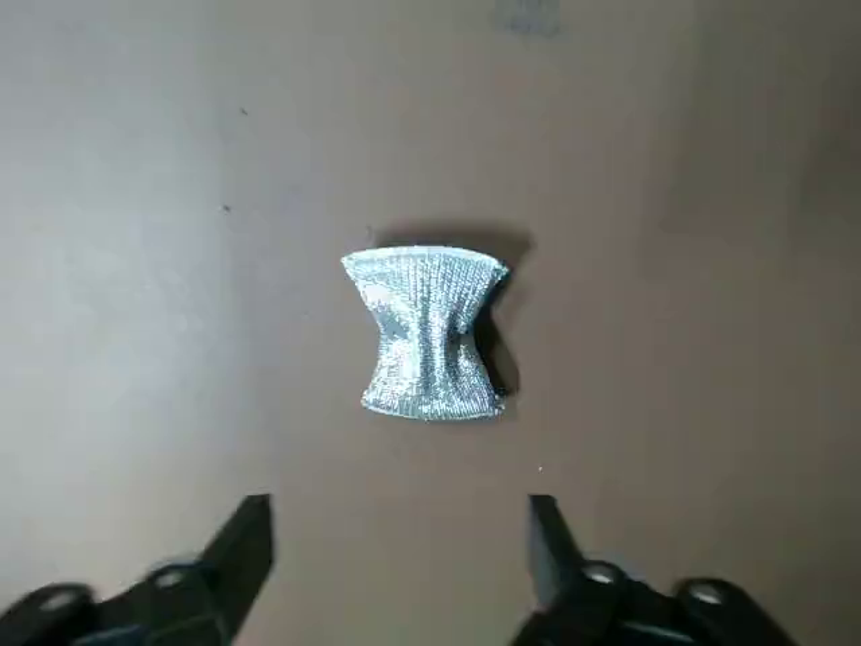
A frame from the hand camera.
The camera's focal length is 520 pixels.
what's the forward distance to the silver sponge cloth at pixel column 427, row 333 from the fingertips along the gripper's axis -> Approximately 165 millimeters.
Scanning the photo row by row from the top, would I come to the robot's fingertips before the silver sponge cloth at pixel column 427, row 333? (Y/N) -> N.
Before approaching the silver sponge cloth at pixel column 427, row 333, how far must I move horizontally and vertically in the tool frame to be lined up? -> Right: 5 millimeters, up: 31 millimeters.
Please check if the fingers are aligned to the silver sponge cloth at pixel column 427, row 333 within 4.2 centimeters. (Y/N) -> Y
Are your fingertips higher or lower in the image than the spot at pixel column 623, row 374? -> Lower.
